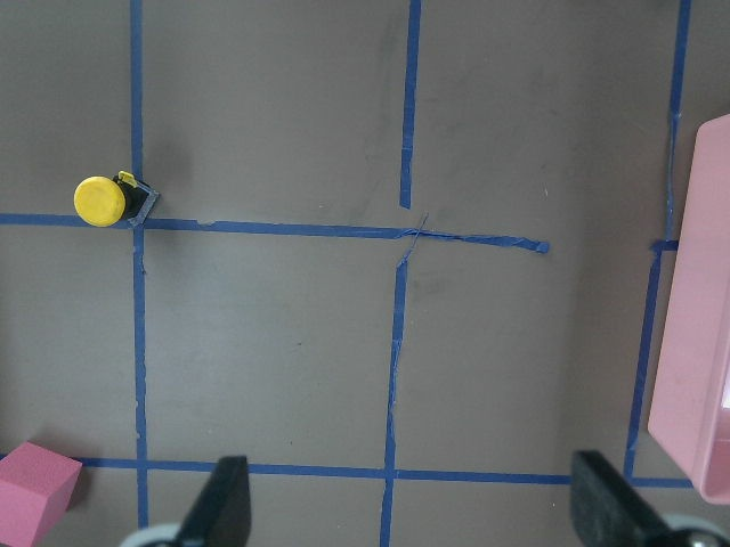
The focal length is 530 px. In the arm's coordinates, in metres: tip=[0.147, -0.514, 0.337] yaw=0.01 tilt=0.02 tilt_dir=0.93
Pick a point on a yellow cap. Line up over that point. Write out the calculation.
Yellow cap: at (99, 202)
Spot straight below the gripper: (378, 306)
Error right in the image ≈ -0.212 m
Error up in the image ≈ 0.097 m
Image right, in the arm's axes = (cos(yaw), sin(yaw)) = (cos(0.01), sin(0.01)) = (1.000, 0.010)
Image up, in the arm's axes = (-sin(yaw), cos(yaw)) = (-0.010, 1.000)
Move = error right · image right + error up · image up = -0.212 · (1.000, 0.010) + 0.097 · (-0.010, 1.000) = (-0.213, 0.095) m
New position = tip + move = (0.147, -0.514) + (-0.213, 0.095) = (-0.066, -0.419) m
Length of the move = √((-0.213)² + 0.095²) = 0.233 m
Lined up before the move (within 0.02 m)? 0.233 ≥ 0.02, so no
